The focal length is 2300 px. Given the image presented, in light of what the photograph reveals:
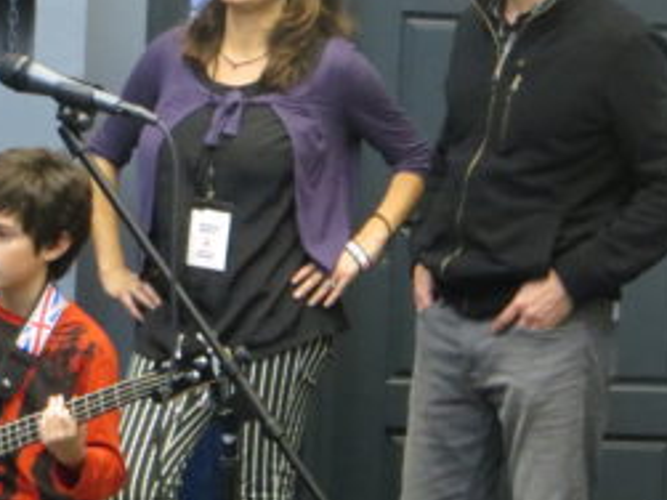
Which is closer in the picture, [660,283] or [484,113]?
[484,113]

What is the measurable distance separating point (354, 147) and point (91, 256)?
68cm

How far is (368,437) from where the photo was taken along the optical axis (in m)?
5.48

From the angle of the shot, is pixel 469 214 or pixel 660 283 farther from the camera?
pixel 660 283

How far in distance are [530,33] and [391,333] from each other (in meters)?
1.22

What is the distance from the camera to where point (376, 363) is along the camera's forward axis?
215 inches

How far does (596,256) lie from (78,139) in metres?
1.09

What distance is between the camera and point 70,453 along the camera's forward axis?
4111mm

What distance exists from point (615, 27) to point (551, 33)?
0.12 metres

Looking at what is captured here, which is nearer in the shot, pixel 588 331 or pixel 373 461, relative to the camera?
pixel 588 331

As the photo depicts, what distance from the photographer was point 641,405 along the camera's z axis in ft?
18.3

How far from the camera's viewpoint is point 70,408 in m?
4.10

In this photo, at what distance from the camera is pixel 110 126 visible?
4869 millimetres

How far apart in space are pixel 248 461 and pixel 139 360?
30 cm

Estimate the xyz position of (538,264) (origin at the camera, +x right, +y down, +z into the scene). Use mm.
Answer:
(389, 28, 4357)

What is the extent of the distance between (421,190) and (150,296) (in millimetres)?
613

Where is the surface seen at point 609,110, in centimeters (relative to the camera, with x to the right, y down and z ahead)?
(53, -27, 437)

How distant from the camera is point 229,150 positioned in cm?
459

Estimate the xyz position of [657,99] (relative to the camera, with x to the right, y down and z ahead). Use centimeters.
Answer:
(62, -29, 436)

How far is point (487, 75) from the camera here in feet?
14.7

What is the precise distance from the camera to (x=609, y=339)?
4.51m
